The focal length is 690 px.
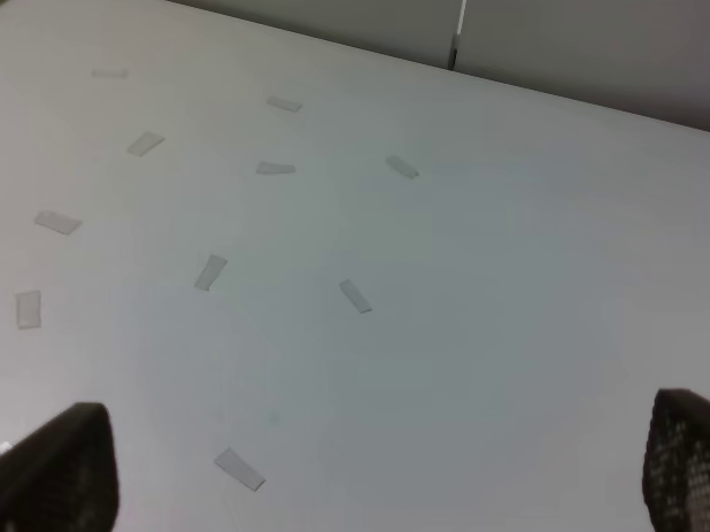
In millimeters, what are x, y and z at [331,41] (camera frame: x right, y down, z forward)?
(-23, -218, 680)

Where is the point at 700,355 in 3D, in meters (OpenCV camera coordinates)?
(0.220, 0.057, 0.445)

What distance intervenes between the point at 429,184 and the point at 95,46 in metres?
0.333

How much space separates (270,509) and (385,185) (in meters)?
0.270

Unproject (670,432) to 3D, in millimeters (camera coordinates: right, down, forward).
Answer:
(50, 27, 111)

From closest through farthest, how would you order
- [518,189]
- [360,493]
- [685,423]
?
[685,423]
[360,493]
[518,189]

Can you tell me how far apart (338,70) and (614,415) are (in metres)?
0.391

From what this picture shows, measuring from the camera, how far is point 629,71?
24.32 inches

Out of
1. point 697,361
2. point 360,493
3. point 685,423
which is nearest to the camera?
point 685,423

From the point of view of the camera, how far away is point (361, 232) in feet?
1.629

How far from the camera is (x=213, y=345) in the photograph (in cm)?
41.6

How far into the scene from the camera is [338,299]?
45.0cm

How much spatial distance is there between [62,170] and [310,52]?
0.856ft

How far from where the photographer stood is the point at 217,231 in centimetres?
48.4

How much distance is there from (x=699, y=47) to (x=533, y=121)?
0.144 metres

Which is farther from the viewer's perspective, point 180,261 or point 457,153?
point 457,153

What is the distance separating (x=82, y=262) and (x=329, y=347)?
0.564ft

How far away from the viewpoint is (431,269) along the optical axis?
0.478 metres

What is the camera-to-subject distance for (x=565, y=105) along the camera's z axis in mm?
628

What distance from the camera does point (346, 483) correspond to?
0.363 metres

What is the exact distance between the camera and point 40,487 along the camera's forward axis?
0.309ft

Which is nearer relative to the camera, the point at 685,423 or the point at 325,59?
the point at 685,423

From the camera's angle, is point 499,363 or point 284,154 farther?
point 284,154
